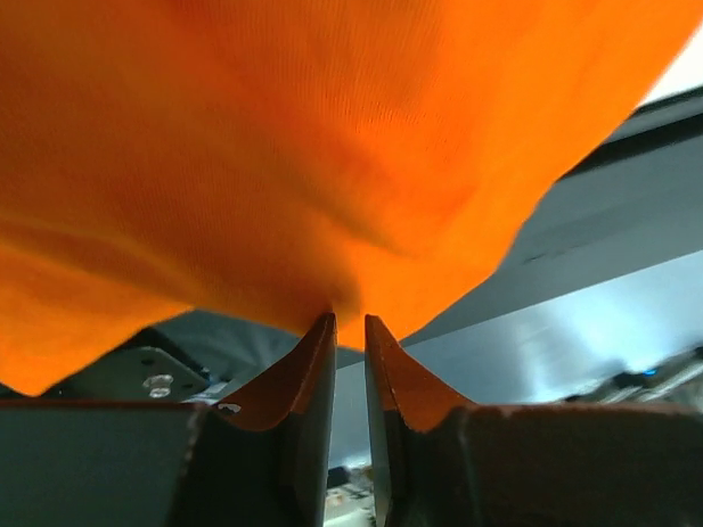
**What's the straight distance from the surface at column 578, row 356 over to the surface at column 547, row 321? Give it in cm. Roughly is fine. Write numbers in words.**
eighteen centimetres

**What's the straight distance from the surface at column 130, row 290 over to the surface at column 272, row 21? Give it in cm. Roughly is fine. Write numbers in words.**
nine centimetres

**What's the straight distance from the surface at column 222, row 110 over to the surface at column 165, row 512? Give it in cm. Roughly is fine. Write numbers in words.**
ten centimetres

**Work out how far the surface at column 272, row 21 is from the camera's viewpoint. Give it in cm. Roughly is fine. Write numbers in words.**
ten centimetres

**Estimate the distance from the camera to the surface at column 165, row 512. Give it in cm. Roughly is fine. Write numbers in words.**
three centimetres

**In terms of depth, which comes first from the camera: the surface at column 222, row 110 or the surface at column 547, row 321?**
the surface at column 222, row 110

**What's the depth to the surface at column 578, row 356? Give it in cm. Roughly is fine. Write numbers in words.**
forty-nine centimetres

